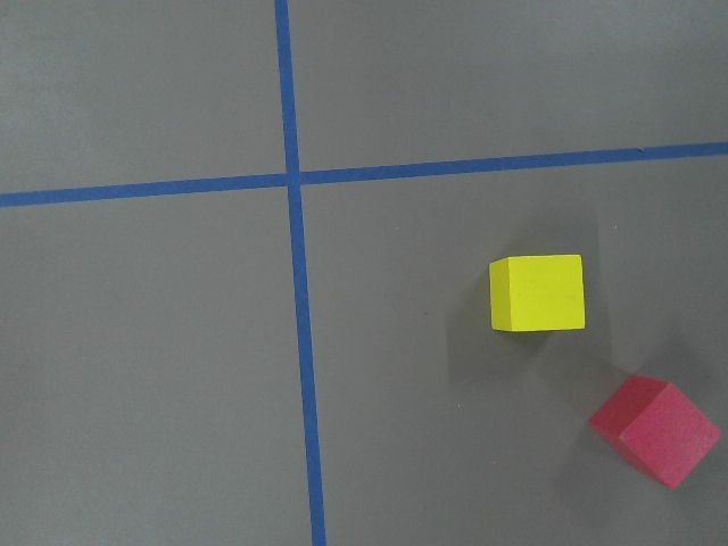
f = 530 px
[request] I'd like the distance from the camera to the spot at (x=256, y=379).
[reply] 386mm
[request] I'd like the distance from the camera to the spot at (x=474, y=280).
[reply] 394mm
[request] I'd like the distance from the camera to the spot at (x=16, y=63).
[reply] 398mm
[request] I'd like the distance from the camera to the spot at (x=26, y=458).
[reply] 381mm
[request] I'd like the distance from the camera to the spot at (x=2, y=39).
[reply] 399mm
[request] I'd like the distance from the camera to the spot at (x=363, y=396).
[reply] 387mm
[request] Estimate the distance from the camera to the spot at (x=529, y=491).
[reply] 387mm
